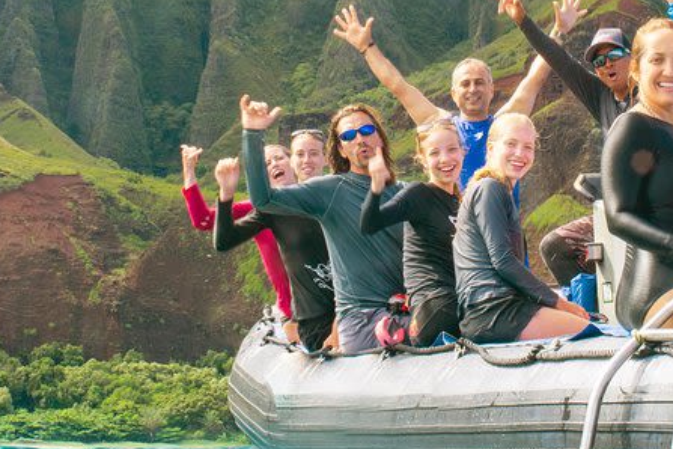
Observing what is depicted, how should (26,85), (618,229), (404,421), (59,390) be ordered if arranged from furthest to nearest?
(26,85), (59,390), (404,421), (618,229)

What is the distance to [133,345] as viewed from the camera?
32142mm

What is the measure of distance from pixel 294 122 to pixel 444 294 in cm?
3737

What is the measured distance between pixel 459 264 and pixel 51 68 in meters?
61.3

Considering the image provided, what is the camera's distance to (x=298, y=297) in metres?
8.83

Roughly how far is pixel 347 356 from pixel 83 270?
93.2ft

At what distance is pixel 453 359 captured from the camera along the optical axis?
699cm

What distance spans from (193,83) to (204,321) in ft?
118

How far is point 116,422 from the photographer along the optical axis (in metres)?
22.2

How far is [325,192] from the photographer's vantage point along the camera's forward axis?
25.2 ft

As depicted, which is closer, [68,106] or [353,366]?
[353,366]

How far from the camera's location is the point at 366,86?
54172 mm

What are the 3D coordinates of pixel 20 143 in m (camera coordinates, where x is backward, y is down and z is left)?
(-50.53, -3.18, 12.46)

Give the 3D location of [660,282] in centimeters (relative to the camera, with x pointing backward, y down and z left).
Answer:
(-559, 25, -142)

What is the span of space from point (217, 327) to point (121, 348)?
102 inches

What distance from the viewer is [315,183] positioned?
25.1 feet

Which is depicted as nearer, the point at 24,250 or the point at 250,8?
the point at 24,250

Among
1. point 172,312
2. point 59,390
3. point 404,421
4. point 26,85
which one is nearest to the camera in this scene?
point 404,421

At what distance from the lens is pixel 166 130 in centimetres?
6290

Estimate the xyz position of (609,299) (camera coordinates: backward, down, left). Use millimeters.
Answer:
(-6709, 393, -1435)

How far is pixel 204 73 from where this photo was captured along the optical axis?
201 feet

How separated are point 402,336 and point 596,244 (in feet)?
4.93
